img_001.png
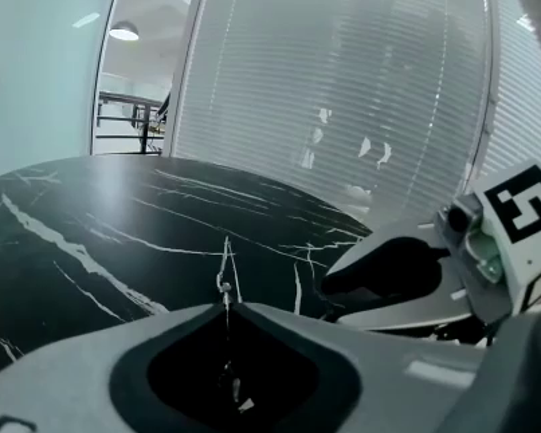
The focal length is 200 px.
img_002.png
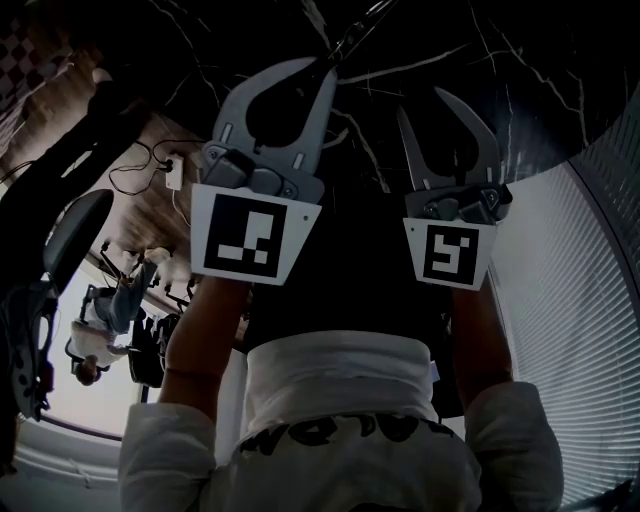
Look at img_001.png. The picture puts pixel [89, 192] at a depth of 0.247 m.
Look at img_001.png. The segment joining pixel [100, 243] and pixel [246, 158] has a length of 0.607 m.
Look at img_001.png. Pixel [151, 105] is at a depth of 1.692 m.
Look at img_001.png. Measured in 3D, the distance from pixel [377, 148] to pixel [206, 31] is 0.793 m.
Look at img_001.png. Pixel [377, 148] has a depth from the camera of 0.583 m.
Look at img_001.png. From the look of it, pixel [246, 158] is 0.718 m from the camera.
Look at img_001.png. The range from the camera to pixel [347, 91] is 0.567 m.
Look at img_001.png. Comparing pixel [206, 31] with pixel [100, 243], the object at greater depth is pixel [206, 31].
